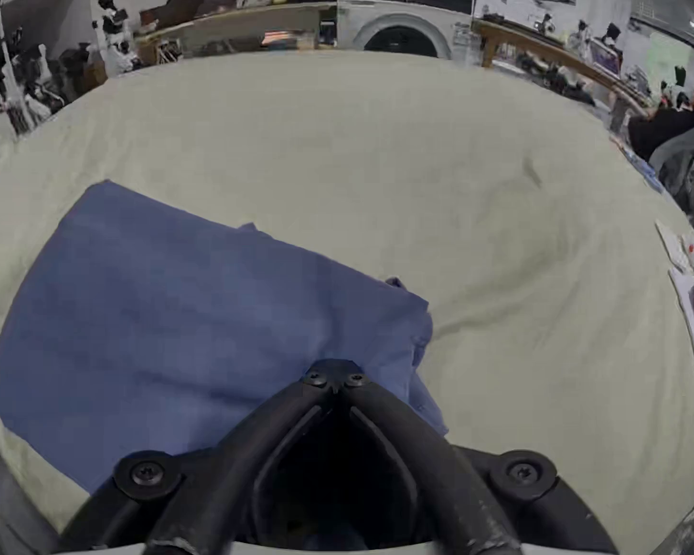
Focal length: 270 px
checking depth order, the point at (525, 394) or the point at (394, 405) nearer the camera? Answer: point at (394, 405)
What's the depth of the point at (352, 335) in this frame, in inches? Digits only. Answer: 4.3
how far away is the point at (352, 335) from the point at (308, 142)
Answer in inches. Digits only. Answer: 8.6
